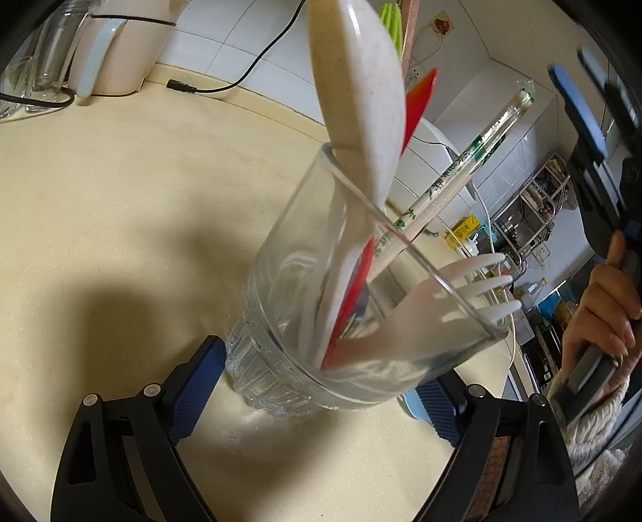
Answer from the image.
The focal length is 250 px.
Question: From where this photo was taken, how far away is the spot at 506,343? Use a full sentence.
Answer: The estimated depth of the spot at 506,343 from the camera is 472 mm.

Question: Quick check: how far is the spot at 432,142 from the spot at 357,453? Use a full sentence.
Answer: The estimated distance from the spot at 357,453 to the spot at 432,142 is 492 mm.

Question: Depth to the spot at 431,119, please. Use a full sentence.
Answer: The camera sees the spot at 431,119 at a depth of 647 mm.

